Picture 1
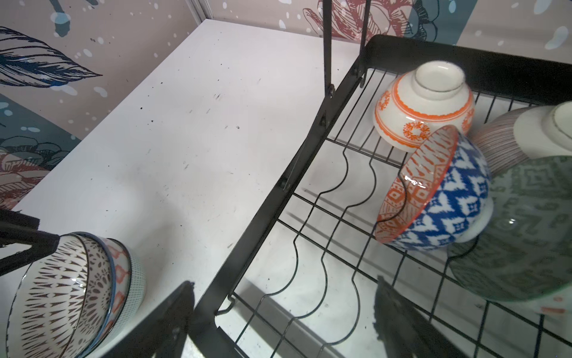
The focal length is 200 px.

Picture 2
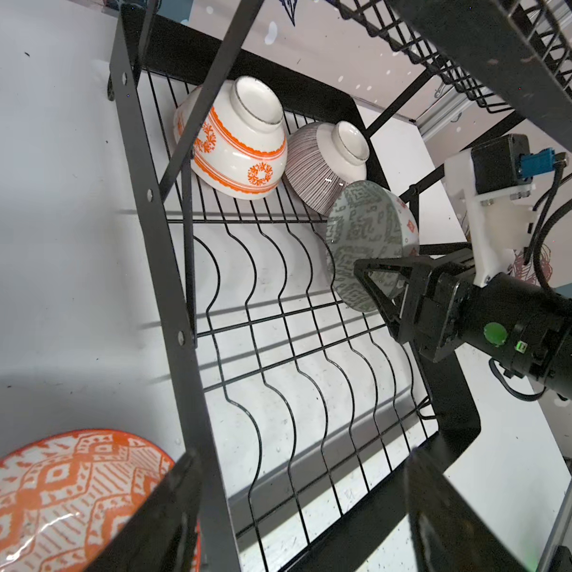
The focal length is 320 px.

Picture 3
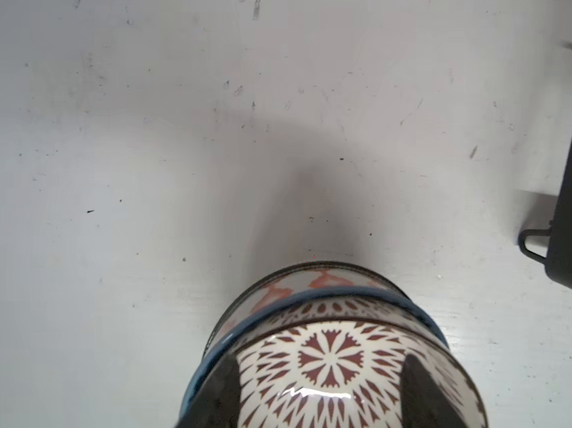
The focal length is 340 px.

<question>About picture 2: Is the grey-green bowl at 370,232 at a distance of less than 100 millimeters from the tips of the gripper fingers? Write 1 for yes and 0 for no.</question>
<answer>0</answer>
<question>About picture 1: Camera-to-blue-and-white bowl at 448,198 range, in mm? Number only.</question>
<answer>139</answer>
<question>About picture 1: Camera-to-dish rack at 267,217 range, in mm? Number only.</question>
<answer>225</answer>
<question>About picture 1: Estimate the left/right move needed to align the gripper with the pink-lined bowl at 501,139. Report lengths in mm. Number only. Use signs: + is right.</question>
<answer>219</answer>
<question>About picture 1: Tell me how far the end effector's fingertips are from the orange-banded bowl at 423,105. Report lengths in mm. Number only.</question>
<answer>234</answer>
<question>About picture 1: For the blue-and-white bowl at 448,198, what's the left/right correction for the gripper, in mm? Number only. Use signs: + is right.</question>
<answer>115</answer>
